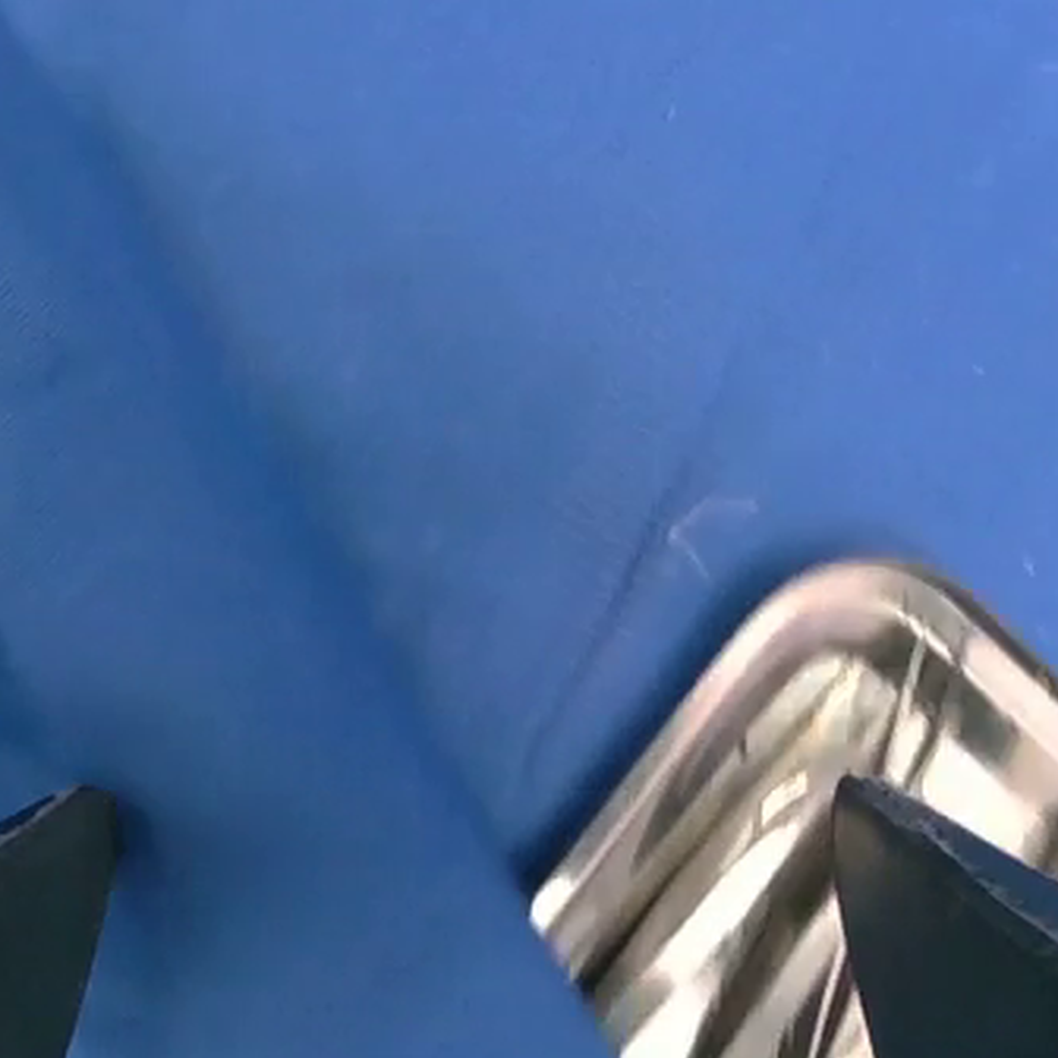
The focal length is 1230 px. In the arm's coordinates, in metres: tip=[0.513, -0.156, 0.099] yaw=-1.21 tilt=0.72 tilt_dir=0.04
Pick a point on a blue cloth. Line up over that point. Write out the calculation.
Blue cloth: pixel (221, 329)
Going straight down, the gripper lands at: (379, 671)
Gap right in the image ≈ -0.025 m
Gap up in the image ≈ 0.059 m
Image right, in the arm's axes = (cos(yaw), sin(yaw)) = (cos(-1.21), sin(-1.21)) = (0.353, -0.936)
Image up, in the arm's axes = (-sin(yaw), cos(yaw)) = (0.936, 0.353)
Move = gap right · image right + gap up · image up = -0.025 · (0.353, -0.936) + 0.059 · (0.936, 0.353) = (0.046, 0.044) m
Target = tip + move = (0.513, -0.156) + (0.046, 0.044) = (0.559, -0.112) m
Length of the move = √(0.046² + 0.044²) = 0.064 m
Lined up to begin with (within 0.02 m)? 0.064 ≥ 0.02, so no
